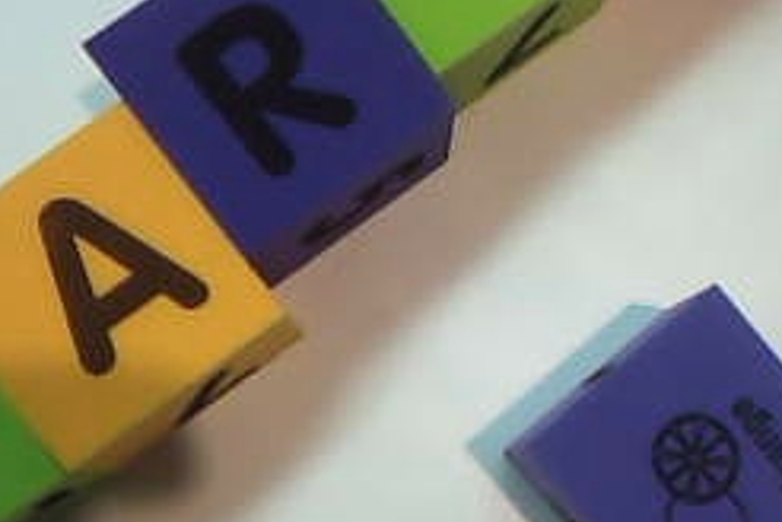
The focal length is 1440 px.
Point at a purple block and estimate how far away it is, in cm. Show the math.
Location: (271, 74)
Opposite edges: (178, 166), (387, 10)
Span in the image = √((387 − 178)² + (166 − 10)²) = 261 px
Real span ≈ 5.0 cm
Depth = focal length × real span / span in the image = 1440 × 5.0 / 261 = 27.6 cm
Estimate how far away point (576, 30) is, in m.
0.334
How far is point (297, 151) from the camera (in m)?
0.274
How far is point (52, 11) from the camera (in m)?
0.320
